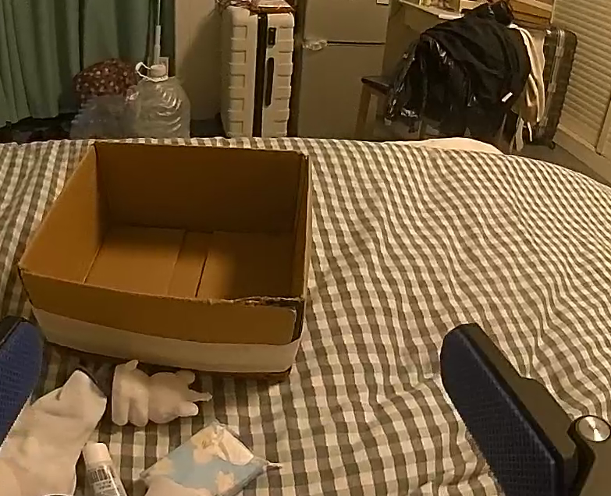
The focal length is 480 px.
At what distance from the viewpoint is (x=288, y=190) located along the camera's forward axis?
0.486 m

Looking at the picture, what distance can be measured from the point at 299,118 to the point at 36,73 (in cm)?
132.5

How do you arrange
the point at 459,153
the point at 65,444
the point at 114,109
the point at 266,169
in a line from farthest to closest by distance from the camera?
the point at 114,109
the point at 459,153
the point at 266,169
the point at 65,444

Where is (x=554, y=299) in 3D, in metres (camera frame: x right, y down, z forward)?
(0.297, 0.068, 0.517)

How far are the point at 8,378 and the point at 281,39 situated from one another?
195.6 cm

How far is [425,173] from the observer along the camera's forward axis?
692mm

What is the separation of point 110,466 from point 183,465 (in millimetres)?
55

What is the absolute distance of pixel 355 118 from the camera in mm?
2183

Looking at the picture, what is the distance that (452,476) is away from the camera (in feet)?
1.095

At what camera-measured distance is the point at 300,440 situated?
355 mm

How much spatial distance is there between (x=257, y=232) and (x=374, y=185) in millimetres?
202

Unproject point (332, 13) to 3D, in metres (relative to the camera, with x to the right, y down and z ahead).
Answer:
(0.133, -0.983, 1.869)

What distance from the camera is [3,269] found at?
1.354 ft

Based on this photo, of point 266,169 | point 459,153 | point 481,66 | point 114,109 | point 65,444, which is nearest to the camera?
point 65,444

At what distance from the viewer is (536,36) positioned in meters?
2.120

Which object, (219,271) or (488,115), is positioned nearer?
(219,271)

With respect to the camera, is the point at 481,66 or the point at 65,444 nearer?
the point at 65,444

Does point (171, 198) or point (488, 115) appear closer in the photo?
point (171, 198)

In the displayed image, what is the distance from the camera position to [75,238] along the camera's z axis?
414mm

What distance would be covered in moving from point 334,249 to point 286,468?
10.24 inches

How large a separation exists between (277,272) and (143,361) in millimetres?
169

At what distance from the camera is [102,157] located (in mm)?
450

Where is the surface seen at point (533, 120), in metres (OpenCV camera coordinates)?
(0.856, -0.438, 1.596)
